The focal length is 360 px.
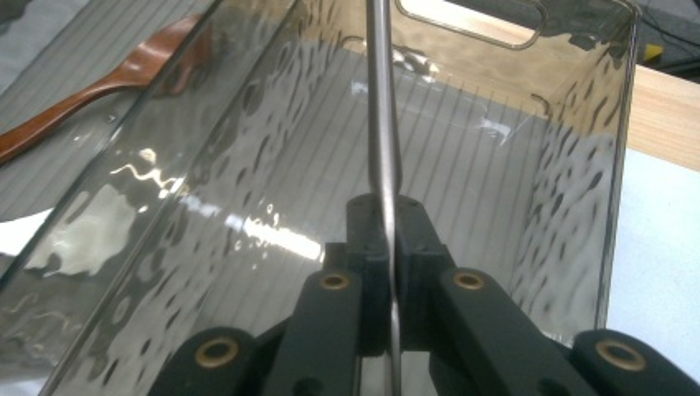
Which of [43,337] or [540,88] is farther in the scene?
[540,88]

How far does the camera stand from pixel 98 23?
25.0 centimetres

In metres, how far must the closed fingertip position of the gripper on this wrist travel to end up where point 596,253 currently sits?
0.08

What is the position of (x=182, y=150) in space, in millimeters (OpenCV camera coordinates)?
(-83, -24, 179)

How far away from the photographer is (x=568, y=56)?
205 mm

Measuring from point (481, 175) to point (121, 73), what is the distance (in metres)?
0.23

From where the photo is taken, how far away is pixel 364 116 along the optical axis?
0.23 meters

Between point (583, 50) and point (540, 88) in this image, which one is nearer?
point (583, 50)

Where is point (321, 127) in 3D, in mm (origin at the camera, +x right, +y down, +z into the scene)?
(-18, -44, 224)

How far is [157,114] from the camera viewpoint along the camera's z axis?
0.15 m

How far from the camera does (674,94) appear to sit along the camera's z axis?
0.25 m

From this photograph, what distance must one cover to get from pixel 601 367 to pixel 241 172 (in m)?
0.15

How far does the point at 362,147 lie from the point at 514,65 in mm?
108

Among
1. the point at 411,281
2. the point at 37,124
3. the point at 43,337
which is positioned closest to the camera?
the point at 411,281

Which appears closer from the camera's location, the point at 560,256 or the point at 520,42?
the point at 560,256

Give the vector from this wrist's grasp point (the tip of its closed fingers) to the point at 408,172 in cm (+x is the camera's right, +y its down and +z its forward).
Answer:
(2.6, -2.2, 10.2)

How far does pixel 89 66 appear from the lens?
23.7 centimetres

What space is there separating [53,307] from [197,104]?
0.341 feet

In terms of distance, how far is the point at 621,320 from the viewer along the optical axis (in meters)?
0.19

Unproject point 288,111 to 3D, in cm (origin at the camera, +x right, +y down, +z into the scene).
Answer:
(-3.4, -4.9, 20.1)

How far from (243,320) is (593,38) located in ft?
0.78

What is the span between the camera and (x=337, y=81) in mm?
237

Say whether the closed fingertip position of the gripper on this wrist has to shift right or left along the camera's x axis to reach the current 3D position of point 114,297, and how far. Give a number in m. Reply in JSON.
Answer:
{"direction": "left", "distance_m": 0.086}

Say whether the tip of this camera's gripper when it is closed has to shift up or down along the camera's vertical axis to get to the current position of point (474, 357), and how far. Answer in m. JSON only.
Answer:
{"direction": "down", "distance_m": 0.018}

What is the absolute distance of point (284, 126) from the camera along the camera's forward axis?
0.668ft

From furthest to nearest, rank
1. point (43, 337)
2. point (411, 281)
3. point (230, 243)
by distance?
point (230, 243)
point (43, 337)
point (411, 281)

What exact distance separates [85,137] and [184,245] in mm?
132
